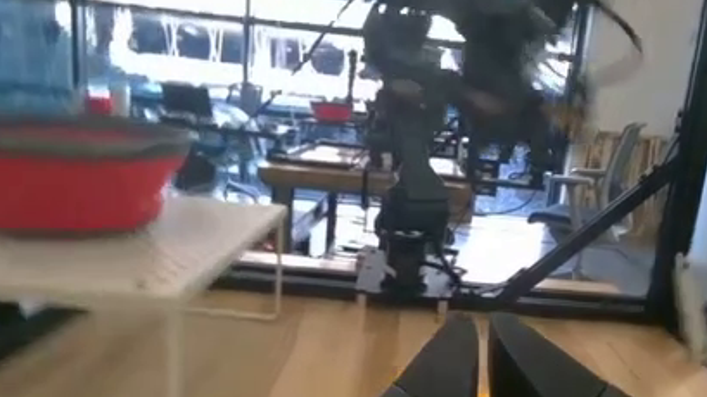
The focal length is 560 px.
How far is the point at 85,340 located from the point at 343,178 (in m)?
1.424

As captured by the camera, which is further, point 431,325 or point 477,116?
point 431,325

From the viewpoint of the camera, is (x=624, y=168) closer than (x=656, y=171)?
No

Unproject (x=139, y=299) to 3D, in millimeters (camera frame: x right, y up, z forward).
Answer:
(-126, -61, 351)

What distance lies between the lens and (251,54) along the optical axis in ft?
13.906

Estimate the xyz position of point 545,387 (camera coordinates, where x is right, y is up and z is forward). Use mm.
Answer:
(25, -25, 69)

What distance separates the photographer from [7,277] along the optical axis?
373 millimetres

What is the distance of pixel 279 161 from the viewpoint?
2.153m

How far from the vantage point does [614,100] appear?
3.816 metres

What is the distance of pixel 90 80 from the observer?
4.391 metres

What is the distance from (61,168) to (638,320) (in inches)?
27.05

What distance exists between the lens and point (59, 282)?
1.208 ft

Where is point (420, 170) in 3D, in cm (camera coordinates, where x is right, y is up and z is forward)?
(8.9, 3.6, 72.8)

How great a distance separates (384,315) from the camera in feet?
2.332

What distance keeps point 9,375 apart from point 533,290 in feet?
1.987

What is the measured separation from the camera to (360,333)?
644 millimetres

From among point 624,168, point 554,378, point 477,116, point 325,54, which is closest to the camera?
point 554,378

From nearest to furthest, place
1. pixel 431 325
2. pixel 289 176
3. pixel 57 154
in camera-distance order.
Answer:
pixel 57 154, pixel 431 325, pixel 289 176

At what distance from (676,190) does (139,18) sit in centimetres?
426.3

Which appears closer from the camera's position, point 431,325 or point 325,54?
point 431,325

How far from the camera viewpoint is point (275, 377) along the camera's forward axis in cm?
53.7

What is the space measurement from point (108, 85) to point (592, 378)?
4720 millimetres

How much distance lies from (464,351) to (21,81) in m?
5.034
